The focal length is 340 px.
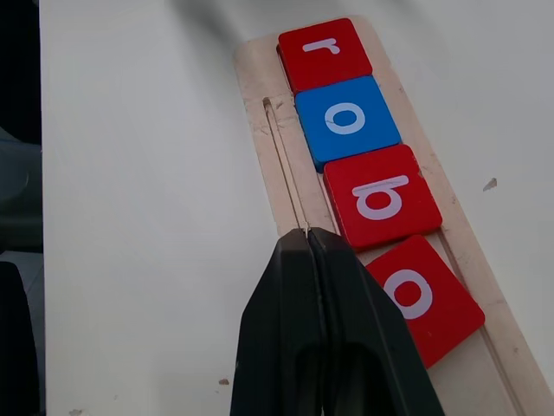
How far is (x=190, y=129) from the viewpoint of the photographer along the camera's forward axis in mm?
131

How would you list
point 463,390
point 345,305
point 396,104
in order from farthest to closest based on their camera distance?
1. point 396,104
2. point 463,390
3. point 345,305

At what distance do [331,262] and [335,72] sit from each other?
0.252 ft

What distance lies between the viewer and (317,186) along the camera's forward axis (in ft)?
0.36

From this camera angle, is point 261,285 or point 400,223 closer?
point 261,285

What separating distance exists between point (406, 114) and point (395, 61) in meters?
0.03

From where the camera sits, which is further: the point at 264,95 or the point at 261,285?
the point at 264,95

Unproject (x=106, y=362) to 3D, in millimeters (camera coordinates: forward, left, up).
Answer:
(104, 51, -48)

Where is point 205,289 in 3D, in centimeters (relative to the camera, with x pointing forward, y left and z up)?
(11.0, 2.1, -2.6)

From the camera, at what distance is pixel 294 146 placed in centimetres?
11.6

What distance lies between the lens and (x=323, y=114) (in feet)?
0.38

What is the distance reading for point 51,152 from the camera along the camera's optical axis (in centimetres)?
13.4

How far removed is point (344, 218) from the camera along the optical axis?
0.333 feet

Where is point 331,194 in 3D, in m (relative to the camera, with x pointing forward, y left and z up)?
(0.106, -0.018, 0.004)

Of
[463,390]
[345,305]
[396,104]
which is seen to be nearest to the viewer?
[345,305]

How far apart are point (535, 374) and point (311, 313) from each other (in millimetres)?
73

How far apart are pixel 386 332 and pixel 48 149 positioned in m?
0.14

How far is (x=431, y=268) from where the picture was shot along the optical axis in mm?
95

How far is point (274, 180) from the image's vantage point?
113 millimetres

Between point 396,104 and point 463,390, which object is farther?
point 396,104

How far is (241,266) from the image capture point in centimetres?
11.1

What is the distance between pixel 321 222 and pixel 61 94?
12.5 centimetres
